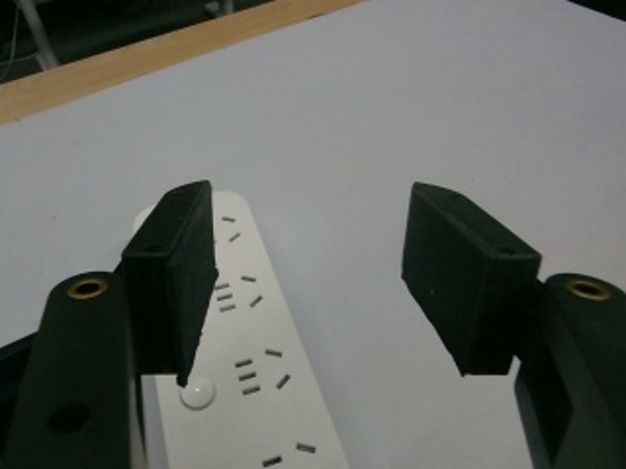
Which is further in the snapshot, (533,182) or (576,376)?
(533,182)

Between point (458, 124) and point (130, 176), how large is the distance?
0.268 metres

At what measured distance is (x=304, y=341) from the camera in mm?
232

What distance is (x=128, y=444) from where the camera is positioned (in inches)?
1.83

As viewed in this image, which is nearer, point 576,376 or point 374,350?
point 576,376

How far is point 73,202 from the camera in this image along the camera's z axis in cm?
28.0

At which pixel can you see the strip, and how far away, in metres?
(251,342), 0.194 metres

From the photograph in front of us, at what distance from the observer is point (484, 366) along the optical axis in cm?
8.6

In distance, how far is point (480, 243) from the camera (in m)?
0.083

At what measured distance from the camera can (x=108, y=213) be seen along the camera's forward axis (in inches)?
10.85

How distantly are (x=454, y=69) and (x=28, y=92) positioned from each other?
40.9 cm

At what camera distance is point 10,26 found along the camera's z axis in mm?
1554

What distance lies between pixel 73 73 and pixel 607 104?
0.504 m

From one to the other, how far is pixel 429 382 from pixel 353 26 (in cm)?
39.2

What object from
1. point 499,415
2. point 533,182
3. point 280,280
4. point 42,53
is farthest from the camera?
point 42,53

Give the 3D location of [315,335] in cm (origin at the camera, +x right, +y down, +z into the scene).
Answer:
(0.1, 5.5, 23.5)

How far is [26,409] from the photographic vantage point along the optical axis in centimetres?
4.9

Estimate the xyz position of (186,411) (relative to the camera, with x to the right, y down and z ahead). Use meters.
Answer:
(-0.053, 0.074, 0.173)
